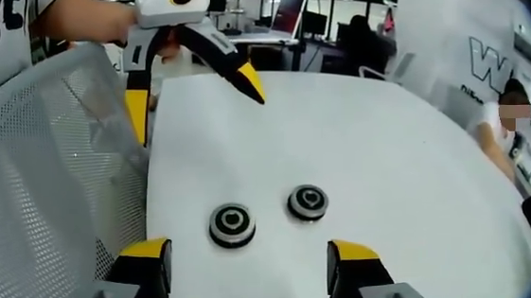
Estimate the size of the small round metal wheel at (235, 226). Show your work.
True size ≈ 4.1 cm
Edges: (209, 226), (255, 226)
Apparent size = 255 - 209 = 46 px
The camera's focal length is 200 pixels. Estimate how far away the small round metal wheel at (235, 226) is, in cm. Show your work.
Depth = focal length * true size / apparent size = 200 * 4.1 / 46 = 17.8 cm
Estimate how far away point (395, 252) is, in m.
0.156
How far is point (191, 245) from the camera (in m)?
0.164
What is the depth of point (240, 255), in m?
0.161
